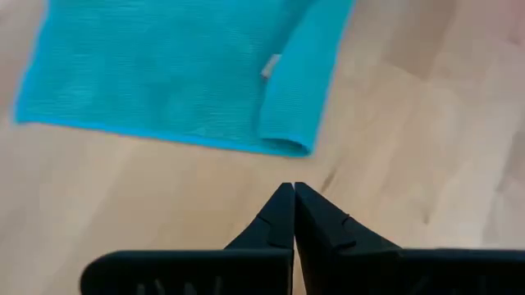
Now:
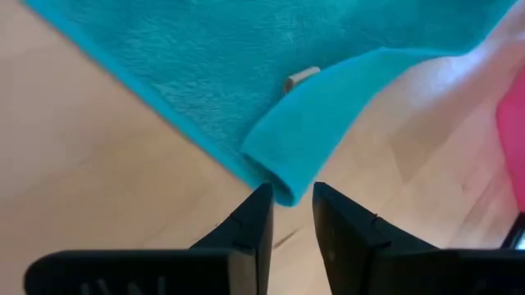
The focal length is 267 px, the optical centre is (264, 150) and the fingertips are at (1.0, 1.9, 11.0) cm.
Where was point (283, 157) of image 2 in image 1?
[290, 125]
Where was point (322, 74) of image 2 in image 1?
[285, 56]
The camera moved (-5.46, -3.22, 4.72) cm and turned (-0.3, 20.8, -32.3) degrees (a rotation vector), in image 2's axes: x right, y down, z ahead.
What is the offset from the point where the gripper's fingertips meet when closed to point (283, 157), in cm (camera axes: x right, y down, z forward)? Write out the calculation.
Match in image 1: (290, 125)
Lens distortion: small
With the camera's turn undone = (290, 125) rotated by (0.3, -20.8, 32.3) degrees = (207, 114)
Disparity in x = 207 − 283 = -76 px
Pixels from centre = 207 − 264 = -57 px
Depth = (focal length × move right − pixels from centre × move ahead) ÷ disparity = (267 × (-5.46) − (-57) × 4.72) ÷ (-76) = (-1457.82 − (-269.04)) ÷ (-76) = -1188.78 ÷ (-76) = 15.6 cm
Right of the camera = (x − centre x) × depth ÷ focal length = (283 − 264) × 15.6 ÷ 267 = 1.1 cm
Down from the camera = (y − centre y) × depth ÷ focal length = (157 − 150) × 15.6 ÷ 267 = 0.4 cm
Offset = (right, down, depth) − fingertips = (1.1, 0.4, 15.6) − (1.0, 1.9, 11.0) = (0.1, -1.5, 4.6) cm
Between the fingers? no
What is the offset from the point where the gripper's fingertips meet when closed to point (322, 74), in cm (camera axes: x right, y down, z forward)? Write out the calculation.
Match in image 1: (285, 56)
Lens distortion: small
With the camera's turn undone = (285, 56) rotated by (0.3, -20.8, 32.3) degrees = (240, 53)
Disparity in x = 240 − 322 = -82 px
Pixels from centre = 240 − 264 = -24 px
Depth = (focal length × move right − pixels from centre × move ahead) ÷ disparity = (267 × (-5.46) − (-24) × 4.72) ÷ (-82) = (-1457.82 − (-113.28)) ÷ (-82) = -1344.54 ÷ (-82) = 16.4 cm
Right of the camera = (x − centre x) × depth ÷ focal length = (322 − 264) × 16.4 ÷ 267 = 3.6 cm
Down from the camera = (y − centre y) × depth ÷ focal length = (74 − 150) × 16.4 ÷ 267 = -4.7 cm
Offset = (right, down, depth) − fingertips = (3.6, -4.7, 16.4) − (1.0, 1.9, 11.0) = (2.6, -6.6, 5.4) cm
Between the fingers? no
